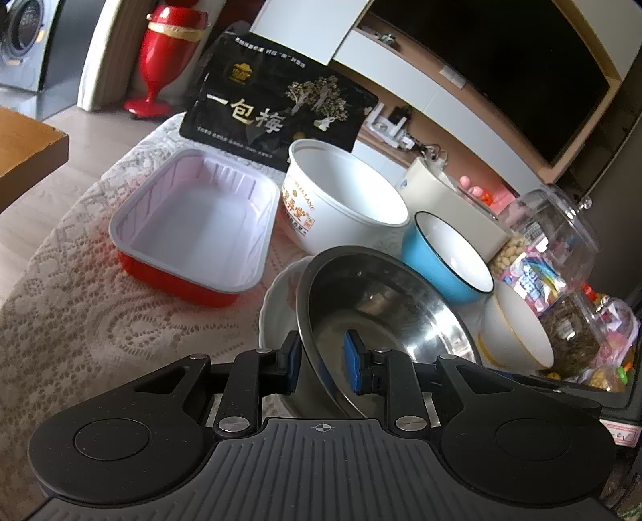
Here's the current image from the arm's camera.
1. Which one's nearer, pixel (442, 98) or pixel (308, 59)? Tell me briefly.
Between pixel (442, 98) and pixel (308, 59), the lens is nearest to pixel (308, 59).
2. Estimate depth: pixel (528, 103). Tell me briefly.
The camera sees pixel (528, 103) at a depth of 1.43 m.
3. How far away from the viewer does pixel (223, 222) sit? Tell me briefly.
Looking through the camera, pixel (223, 222) is about 0.28 m away.
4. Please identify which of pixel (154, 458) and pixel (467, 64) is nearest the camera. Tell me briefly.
The nearer to the camera, of pixel (154, 458) and pixel (467, 64), is pixel (154, 458).
